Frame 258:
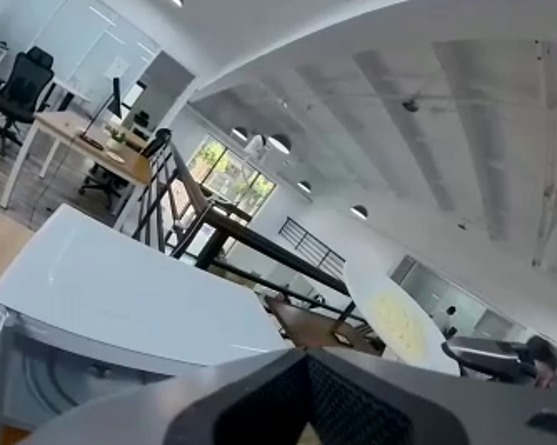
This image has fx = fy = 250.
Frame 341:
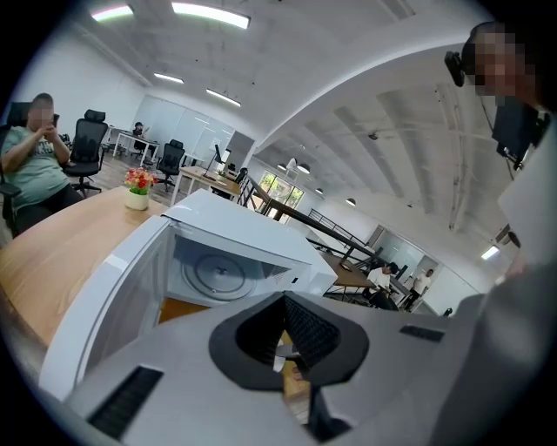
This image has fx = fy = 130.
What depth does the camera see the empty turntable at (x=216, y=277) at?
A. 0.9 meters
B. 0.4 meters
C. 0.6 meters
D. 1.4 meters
B

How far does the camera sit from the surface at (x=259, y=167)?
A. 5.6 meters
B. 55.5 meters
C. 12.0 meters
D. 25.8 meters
A

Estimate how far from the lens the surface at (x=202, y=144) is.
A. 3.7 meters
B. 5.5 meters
A

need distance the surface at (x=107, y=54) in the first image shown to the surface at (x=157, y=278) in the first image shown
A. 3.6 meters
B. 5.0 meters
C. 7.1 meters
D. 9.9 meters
B

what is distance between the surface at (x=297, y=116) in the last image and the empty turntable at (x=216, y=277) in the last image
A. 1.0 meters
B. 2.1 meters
B

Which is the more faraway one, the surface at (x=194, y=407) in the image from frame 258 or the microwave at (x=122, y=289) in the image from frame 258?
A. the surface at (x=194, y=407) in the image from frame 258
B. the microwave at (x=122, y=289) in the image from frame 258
B

